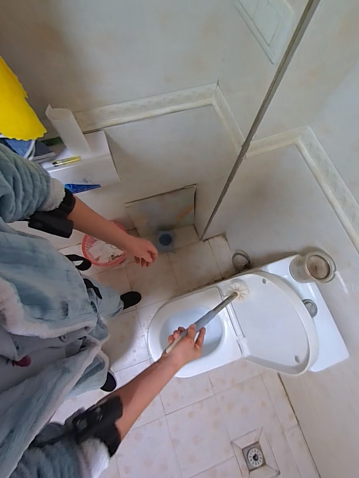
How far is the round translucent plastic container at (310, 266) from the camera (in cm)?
65.1
